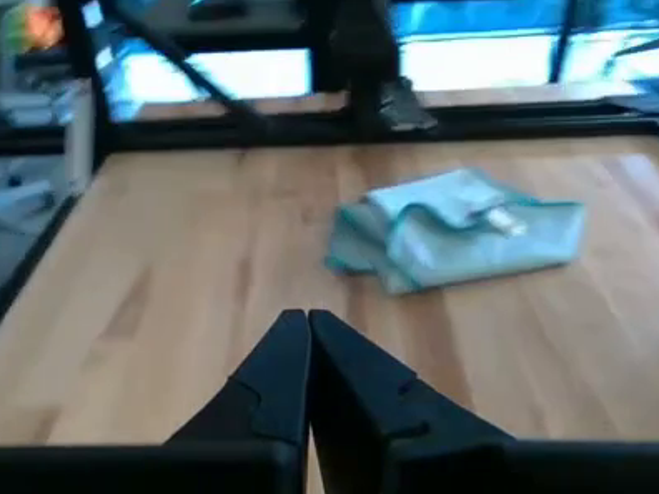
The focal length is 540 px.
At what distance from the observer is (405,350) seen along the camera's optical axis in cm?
45.0

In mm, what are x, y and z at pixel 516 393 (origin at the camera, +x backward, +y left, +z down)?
(-418, -136, 108)

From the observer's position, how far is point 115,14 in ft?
2.080

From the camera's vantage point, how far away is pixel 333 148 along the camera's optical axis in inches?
28.85

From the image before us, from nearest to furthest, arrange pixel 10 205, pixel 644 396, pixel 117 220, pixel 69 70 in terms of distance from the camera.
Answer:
pixel 644 396, pixel 117 220, pixel 69 70, pixel 10 205

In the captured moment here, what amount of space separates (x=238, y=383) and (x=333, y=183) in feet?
1.955

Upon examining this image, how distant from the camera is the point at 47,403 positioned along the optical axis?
398 mm

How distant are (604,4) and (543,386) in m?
3.436

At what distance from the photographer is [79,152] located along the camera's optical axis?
2.147 feet

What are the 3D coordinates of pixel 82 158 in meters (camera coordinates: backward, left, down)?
(-0.655, 0.316, -0.113)

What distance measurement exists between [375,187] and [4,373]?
1.427 feet

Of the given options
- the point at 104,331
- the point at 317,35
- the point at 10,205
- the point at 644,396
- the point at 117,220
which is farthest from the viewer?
the point at 10,205

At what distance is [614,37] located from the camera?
329.8 cm

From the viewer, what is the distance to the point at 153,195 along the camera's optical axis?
2.111 feet

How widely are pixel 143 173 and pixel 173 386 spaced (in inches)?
14.25

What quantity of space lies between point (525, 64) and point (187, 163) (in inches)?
116.57

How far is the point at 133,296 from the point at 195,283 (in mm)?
60

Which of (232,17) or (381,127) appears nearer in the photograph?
(381,127)

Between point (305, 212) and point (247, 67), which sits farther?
point (247, 67)

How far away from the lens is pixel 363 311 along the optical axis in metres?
0.485

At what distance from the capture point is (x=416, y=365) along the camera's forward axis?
43.8 cm

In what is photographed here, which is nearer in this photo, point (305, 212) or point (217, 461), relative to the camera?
point (217, 461)

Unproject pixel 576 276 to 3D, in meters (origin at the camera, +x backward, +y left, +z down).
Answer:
(-0.524, -0.223, 0.027)
